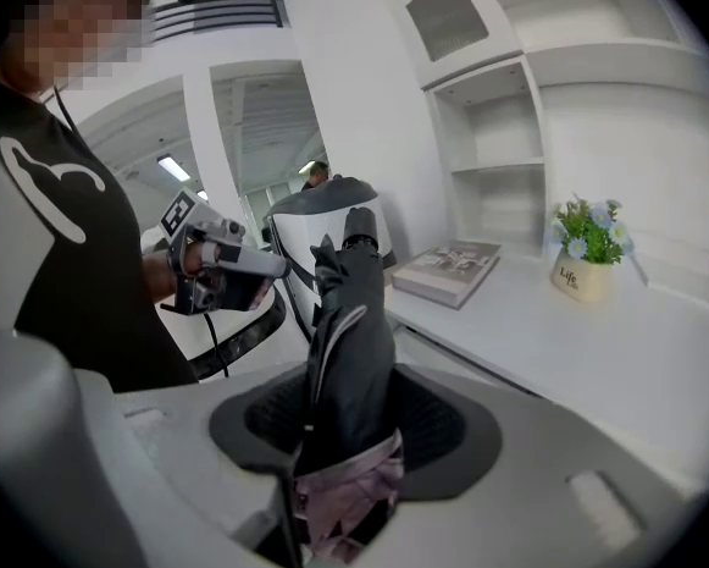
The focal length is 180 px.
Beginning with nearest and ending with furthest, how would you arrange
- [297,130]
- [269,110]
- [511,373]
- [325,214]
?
[511,373] < [325,214] < [269,110] < [297,130]

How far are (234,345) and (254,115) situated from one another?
112.69 inches

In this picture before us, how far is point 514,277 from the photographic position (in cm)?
34.2

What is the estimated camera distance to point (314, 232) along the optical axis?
735 millimetres

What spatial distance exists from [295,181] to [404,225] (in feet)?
15.375

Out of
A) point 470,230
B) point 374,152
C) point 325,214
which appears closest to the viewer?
point 470,230

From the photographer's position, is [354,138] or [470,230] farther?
[354,138]

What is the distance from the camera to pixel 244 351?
608mm

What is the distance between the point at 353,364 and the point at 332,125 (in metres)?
1.603

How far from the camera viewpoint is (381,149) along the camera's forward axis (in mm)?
885

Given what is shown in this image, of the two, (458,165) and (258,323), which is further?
(258,323)

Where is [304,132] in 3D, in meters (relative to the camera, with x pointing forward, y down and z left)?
(2.785, -2.854, 0.957)

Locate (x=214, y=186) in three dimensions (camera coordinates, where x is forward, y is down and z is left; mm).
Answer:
(978, -654, 965)

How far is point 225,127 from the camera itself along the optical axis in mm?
1658

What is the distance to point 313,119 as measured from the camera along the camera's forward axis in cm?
236.5

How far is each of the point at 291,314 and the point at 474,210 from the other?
87.0 cm

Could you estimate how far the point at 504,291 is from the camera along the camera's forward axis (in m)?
0.319

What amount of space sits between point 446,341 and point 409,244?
860mm

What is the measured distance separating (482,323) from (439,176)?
0.710 metres

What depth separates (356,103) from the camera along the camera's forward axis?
833 millimetres

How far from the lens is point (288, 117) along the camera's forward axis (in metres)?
2.093

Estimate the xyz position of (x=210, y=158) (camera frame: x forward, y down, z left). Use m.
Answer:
(0.904, -0.846, 0.994)

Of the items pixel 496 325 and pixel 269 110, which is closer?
pixel 496 325
